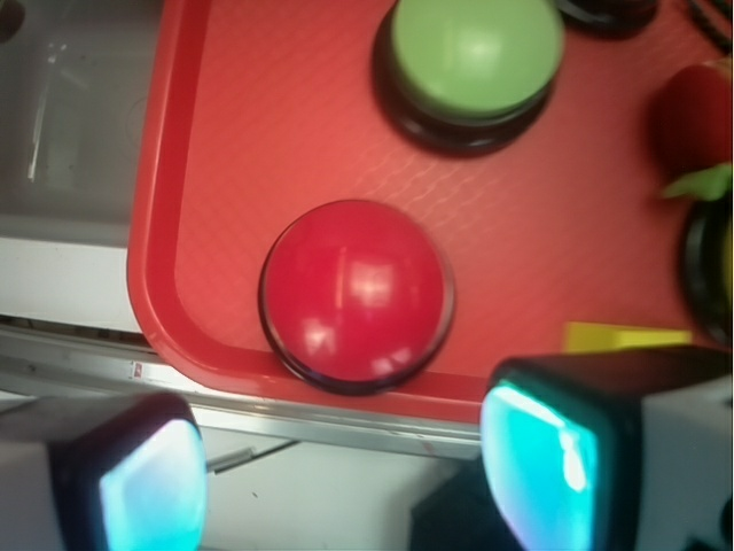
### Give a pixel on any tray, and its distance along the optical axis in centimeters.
229,172, 18.2 cm

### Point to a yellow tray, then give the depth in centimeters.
Yellow tray not visible

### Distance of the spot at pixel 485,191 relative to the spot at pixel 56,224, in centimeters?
Around 21.9 cm

